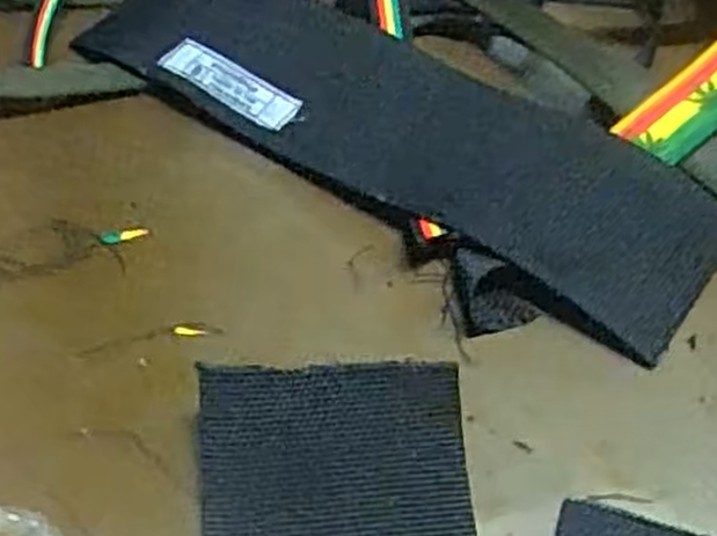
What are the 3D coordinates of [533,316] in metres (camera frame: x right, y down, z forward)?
(0.058, 0.016, 0.308)

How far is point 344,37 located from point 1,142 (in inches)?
5.70

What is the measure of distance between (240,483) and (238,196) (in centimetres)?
12.0

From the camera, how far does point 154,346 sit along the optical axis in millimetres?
301

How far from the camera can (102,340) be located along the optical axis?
30.1cm

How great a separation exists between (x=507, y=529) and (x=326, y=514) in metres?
0.052

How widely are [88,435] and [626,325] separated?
0.576 ft

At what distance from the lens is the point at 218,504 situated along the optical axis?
0.263 meters

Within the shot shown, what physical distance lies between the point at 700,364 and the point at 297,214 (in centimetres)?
14.7

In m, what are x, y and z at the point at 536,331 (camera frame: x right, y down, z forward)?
(0.059, 0.021, 0.305)

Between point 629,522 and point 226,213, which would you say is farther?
point 226,213

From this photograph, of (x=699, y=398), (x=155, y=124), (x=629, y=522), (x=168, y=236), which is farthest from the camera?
(x=155, y=124)

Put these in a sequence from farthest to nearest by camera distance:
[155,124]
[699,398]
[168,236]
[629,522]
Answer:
[155,124], [168,236], [699,398], [629,522]

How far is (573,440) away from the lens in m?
0.282

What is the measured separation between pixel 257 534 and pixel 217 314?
79 mm

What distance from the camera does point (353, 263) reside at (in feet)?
1.056

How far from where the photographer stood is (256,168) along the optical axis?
13.86 inches

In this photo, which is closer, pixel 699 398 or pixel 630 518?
pixel 630 518

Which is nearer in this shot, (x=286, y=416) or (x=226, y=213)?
(x=286, y=416)

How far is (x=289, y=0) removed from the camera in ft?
1.317

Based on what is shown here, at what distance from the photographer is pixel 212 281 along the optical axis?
1.041 ft

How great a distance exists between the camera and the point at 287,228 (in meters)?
0.334

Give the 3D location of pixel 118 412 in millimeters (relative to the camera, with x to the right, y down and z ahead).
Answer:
(-75, 45, 284)
